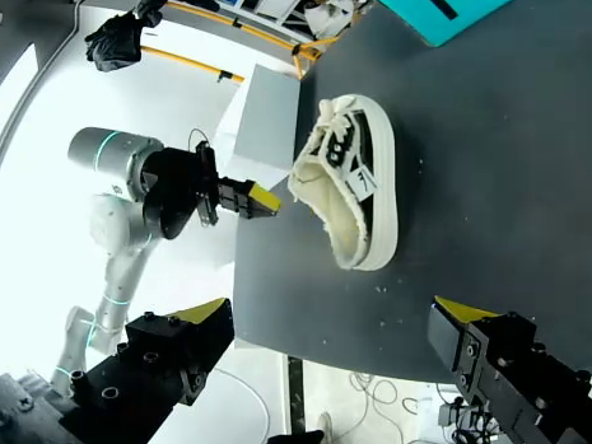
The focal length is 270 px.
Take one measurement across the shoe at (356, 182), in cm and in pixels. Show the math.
True size ≈ 13.4 cm
Edges: (288, 185), (393, 181)
Size in the image = √((393 - 288)² + (185 - 181)²) = 105 px
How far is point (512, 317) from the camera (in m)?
0.07
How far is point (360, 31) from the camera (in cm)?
48.8
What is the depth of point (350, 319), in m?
0.34
